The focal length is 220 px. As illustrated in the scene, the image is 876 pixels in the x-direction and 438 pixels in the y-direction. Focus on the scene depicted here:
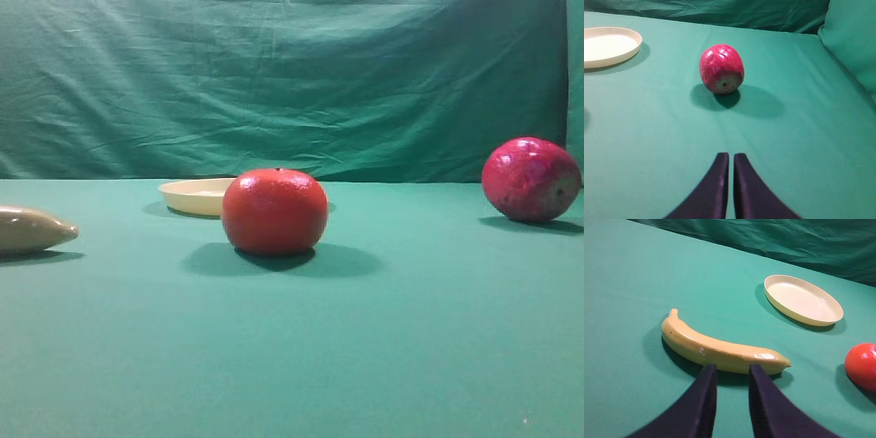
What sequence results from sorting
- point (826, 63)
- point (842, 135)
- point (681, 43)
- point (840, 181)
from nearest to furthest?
point (840, 181) → point (842, 135) → point (826, 63) → point (681, 43)

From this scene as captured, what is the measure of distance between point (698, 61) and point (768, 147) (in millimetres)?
268

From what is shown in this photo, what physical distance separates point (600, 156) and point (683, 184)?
0.367ft

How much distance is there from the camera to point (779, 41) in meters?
0.602

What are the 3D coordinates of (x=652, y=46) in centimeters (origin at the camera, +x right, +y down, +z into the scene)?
(-18.1, -13.9, 53.3)

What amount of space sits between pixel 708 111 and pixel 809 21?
49.1 cm

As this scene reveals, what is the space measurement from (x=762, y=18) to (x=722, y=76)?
1.332 feet

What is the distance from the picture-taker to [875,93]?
0.391m

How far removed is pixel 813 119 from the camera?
0.358m

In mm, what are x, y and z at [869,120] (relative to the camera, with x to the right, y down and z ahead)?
(224, 24, 363)

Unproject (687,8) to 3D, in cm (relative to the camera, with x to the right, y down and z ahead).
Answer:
(-12.8, -29.7, 68.8)

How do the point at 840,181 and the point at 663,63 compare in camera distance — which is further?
the point at 663,63

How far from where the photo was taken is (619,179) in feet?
0.842

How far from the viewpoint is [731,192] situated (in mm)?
254

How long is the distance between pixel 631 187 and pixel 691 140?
9.1 centimetres

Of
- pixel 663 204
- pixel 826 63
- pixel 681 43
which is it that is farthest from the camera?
pixel 681 43

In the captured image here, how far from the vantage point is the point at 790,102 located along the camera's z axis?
391 mm

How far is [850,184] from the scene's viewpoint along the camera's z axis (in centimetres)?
26.9

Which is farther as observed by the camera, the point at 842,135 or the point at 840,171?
the point at 842,135

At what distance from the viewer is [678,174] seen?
0.266 meters

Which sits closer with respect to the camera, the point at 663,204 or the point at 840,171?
the point at 663,204

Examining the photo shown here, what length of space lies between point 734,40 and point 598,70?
32.2 cm

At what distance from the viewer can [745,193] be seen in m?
0.080
